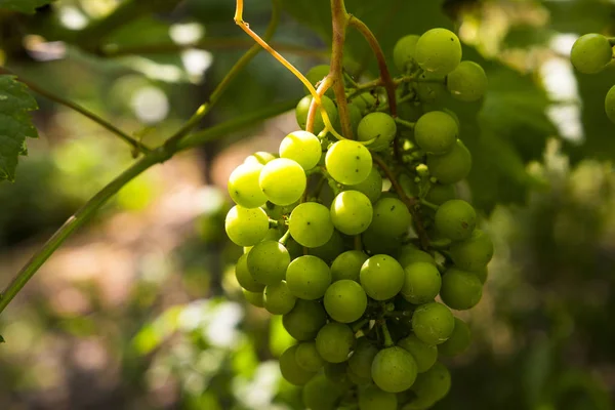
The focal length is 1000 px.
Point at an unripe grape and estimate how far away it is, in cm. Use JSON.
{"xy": [349, 162], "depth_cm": 31.3}
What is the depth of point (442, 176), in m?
0.356
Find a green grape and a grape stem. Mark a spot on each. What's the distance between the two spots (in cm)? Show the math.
Green grape: at (394, 369), depth ~ 32.1 cm
Grape stem: at (407, 201), depth ~ 34.9 cm
Difference in the image plane ~ 5.5 cm
Depth difference = 34.9 - 32.1 = 2.8 cm
Straight-line distance = sqrt(difference in the image plane**2 + depth difference**2) = sqrt(5.5**2 + 2.8**2) = 6.2 cm
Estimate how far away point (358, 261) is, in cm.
33.1
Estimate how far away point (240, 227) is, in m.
0.329
